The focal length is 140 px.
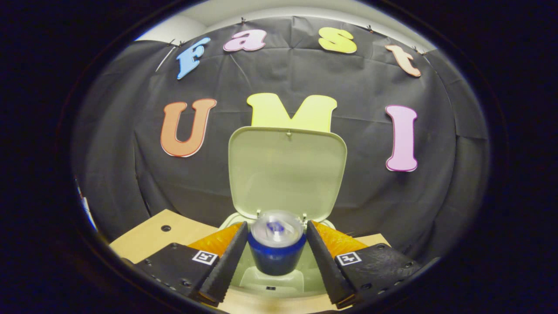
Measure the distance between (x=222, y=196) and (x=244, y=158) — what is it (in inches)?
15.83

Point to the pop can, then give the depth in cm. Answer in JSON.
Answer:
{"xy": [276, 248], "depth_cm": 10.8}

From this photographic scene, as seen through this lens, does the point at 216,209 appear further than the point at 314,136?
Yes

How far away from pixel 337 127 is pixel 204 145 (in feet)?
1.735

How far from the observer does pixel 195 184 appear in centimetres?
52.3

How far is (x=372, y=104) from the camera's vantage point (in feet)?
1.363

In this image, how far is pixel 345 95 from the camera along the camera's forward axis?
0.442 m

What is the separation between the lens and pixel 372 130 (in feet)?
1.404

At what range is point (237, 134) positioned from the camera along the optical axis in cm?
20.3

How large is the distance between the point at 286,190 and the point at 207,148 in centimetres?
43.7

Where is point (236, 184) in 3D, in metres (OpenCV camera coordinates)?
(-0.077, 0.045, 0.231)

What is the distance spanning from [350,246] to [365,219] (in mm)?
557

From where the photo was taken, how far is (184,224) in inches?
19.39

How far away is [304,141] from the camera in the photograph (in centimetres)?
20.3

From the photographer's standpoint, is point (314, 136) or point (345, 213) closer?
point (314, 136)

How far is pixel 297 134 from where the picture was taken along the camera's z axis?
20.0 cm

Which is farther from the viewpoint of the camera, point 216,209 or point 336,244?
point 216,209

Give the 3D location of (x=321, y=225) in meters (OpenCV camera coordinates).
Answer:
(0.042, 0.076, 0.127)
